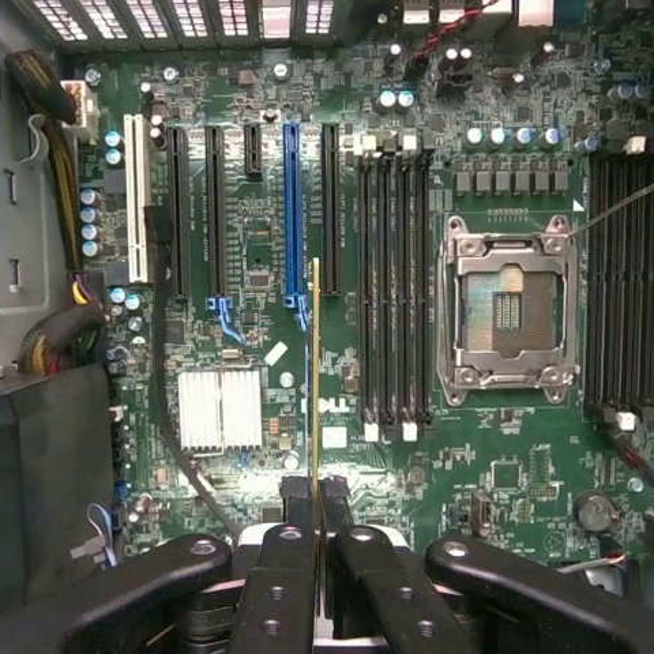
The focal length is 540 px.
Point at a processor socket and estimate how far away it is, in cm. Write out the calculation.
Pixel: (504, 285)
Edge pixels: (506, 235), (506, 388)
Apparent size = 388 - 235 = 153 px
Physical size ~ 8.3 cm
Depth = focal length * physical size / apparent size = 540 * 8.3 / 153 = 29.3 cm
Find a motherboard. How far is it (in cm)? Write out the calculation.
Pixel: (444, 176)
Edge pixels: (371, 39), (405, 535)
Apparent size = sqrt((405 - 371)**2 + (535 - 39)**2) = 497 px
Physical size ~ 27.3 cm
Depth = focal length * physical size / apparent size = 540 * 27.3 / 497 = 29.7 cm
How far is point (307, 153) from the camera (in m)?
0.287
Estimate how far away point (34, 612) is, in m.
0.079
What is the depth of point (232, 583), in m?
0.097
